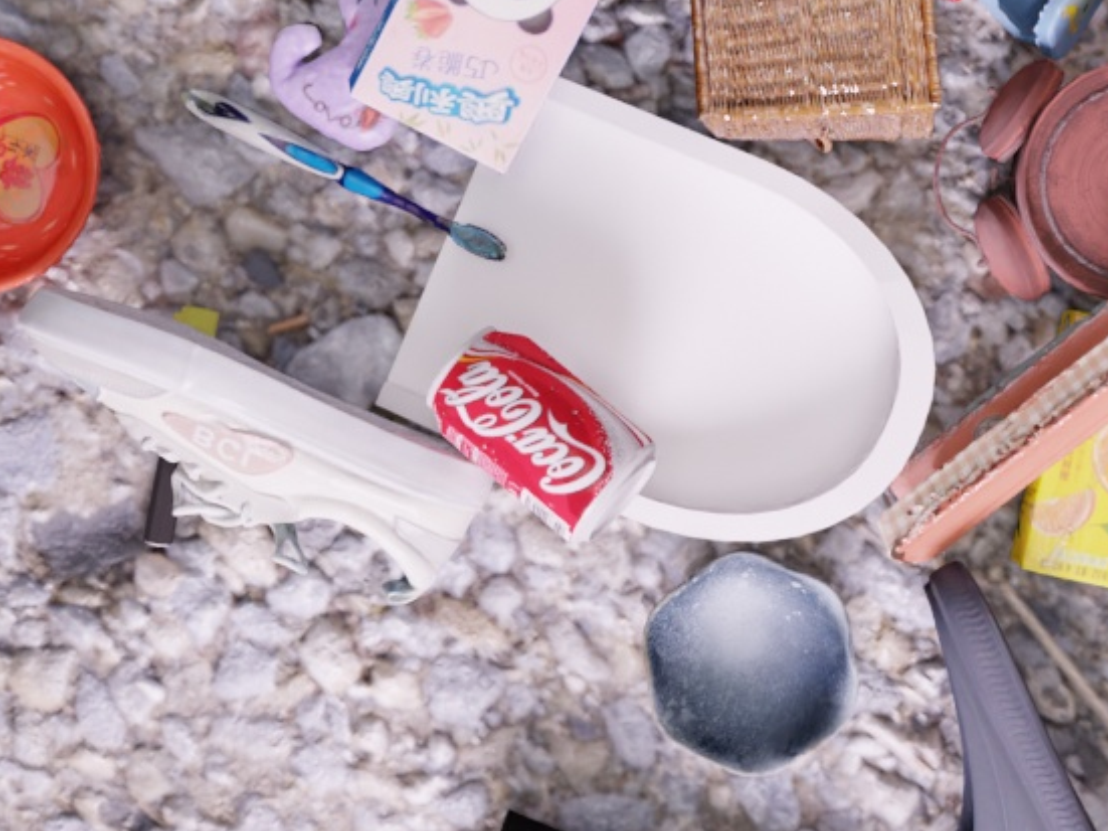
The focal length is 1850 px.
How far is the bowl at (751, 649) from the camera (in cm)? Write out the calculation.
Edge pixels: (750, 551), (750, 774)
Real size across the line of sight ≈ 11.3 cm
Apparent size = 774 − 551 = 223 px
Depth = focal length × real size ÷ apparent size = 1850 × 11.3 ÷ 223 = 93.7 cm
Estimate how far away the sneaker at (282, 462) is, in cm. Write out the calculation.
Edge pixels: (17, 322), (471, 525)
Real size across the line of sight ≈ 24.4 cm
Apparent size = √((471 − 17)² + (525 − 322)²) = 497 px
Depth = focal length × real size ÷ apparent size = 1850 × 24.4 ÷ 497 = 90.8 cm
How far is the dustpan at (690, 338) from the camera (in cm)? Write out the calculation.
Edge pixels: (445, 247), (914, 447)
Real size across the line of sight ≈ 25.8 cm
Apparent size = √((914 − 445)² + (447 − 247)²) = 510 px
Depth = focal length × real size ÷ apparent size = 1850 × 25.8 ÷ 510 = 93.6 cm
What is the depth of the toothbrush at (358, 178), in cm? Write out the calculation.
Edge pixels: (182, 94), (506, 256)
Real size across the line of sight ≈ 18.4 cm
Apparent size = √((506 − 182)² + (256 − 94)²) = 362 px
Depth = focal length × real size ÷ apparent size = 1850 × 18.4 ÷ 362 = 94.0 cm
